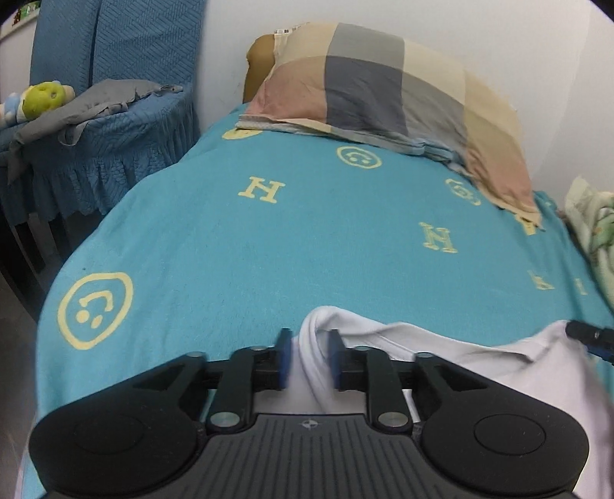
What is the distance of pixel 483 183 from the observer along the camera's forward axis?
1.423 ft

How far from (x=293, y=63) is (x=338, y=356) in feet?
1.693

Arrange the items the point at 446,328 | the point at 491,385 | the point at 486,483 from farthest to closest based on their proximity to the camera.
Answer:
1. the point at 446,328
2. the point at 491,385
3. the point at 486,483

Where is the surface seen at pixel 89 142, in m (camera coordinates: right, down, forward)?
(-0.401, -0.206, 0.389)

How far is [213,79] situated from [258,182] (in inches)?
26.06

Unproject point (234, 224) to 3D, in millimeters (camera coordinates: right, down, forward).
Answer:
(-53, -19, 207)

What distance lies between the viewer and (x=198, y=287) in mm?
160

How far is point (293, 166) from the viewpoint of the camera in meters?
0.292

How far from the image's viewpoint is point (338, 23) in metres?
0.465

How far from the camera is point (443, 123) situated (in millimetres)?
471

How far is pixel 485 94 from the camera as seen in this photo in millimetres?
495

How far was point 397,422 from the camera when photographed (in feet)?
0.184

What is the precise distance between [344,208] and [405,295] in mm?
99

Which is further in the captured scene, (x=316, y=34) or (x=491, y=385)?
(x=316, y=34)

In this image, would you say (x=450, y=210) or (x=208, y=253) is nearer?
(x=208, y=253)

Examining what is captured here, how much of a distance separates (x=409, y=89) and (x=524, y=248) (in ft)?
1.169

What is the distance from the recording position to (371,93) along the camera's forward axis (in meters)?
0.447

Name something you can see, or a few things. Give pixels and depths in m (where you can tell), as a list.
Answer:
- blue-covered chair [115, 146]: 0.425 m
- white garment [500, 376]
- turquoise bedspread [307, 230]: 0.216 m
- plush toy [42, 100]
- checked pillow [384, 84]: 0.452 m
- grey cloth [96, 103]: 0.363 m
